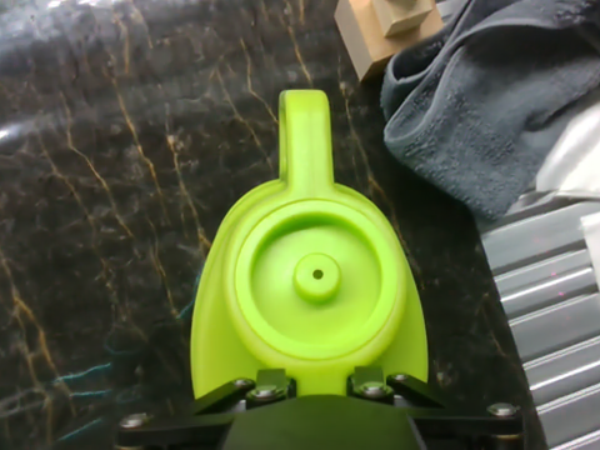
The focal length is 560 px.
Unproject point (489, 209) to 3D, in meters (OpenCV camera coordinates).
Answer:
(0.150, -0.012, 0.440)

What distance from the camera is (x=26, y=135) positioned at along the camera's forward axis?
451mm

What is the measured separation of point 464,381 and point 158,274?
0.268 m

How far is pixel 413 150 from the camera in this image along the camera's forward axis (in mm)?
403

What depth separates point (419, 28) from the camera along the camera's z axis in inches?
16.01

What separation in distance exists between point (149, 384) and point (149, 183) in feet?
0.522

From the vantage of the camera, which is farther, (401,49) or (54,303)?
(54,303)

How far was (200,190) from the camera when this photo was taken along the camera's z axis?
45.9 centimetres

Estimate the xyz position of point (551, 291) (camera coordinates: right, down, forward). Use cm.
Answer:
(21.7, 5.8, 47.8)

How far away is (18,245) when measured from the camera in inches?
17.74

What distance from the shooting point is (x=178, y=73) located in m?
0.458

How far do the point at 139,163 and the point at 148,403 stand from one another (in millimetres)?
190

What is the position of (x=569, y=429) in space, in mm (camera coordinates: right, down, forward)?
(232, 176, 479)

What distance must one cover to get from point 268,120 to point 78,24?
0.165 m

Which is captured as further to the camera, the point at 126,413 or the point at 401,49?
the point at 126,413

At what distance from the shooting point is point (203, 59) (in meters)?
0.460

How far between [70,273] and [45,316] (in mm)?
38

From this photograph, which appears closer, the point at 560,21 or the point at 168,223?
the point at 560,21

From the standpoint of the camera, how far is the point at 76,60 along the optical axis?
0.454m

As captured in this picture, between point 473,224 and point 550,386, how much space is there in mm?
155

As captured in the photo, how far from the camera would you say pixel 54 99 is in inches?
17.83
